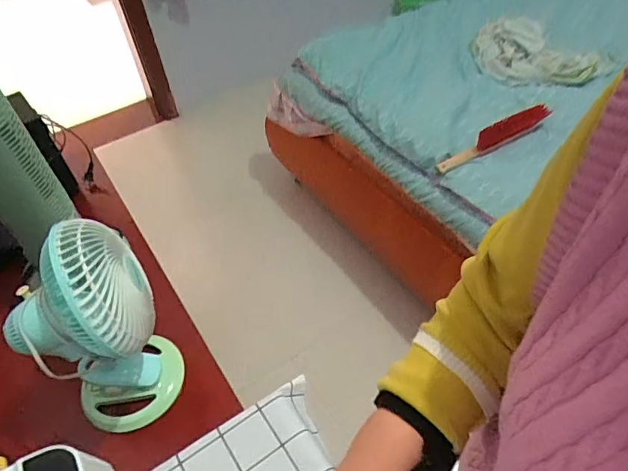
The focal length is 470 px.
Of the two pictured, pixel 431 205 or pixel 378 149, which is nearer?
pixel 431 205

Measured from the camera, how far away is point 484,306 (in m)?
0.41

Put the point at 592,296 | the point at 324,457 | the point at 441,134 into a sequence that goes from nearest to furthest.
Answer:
the point at 592,296, the point at 324,457, the point at 441,134

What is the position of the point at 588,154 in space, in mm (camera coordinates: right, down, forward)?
(156, -46, 267)

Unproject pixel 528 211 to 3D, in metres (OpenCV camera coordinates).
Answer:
(0.157, -0.018, 0.343)

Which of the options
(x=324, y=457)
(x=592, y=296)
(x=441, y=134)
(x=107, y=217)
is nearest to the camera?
(x=592, y=296)

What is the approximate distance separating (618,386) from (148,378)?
742 millimetres

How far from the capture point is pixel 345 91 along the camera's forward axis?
1.62m

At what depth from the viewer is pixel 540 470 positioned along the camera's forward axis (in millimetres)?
273

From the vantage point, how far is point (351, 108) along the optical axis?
5.189ft

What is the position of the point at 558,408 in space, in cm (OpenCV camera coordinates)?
(14.0, 9.9, 26.7)

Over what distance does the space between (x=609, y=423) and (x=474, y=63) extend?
172.4 cm

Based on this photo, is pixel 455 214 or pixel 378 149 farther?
pixel 378 149

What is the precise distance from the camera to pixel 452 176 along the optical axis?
1.29 m

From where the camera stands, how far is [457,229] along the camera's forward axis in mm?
1298

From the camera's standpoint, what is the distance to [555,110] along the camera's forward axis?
1.45 metres

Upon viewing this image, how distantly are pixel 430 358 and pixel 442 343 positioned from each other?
0.02 metres

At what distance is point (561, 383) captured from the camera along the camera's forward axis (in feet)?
0.89

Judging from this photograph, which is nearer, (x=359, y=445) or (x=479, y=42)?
(x=359, y=445)

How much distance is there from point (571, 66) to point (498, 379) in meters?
1.60

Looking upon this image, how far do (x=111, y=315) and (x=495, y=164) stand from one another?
1091 mm

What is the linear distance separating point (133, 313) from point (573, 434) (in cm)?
56.5

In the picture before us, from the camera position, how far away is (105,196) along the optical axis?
1212mm
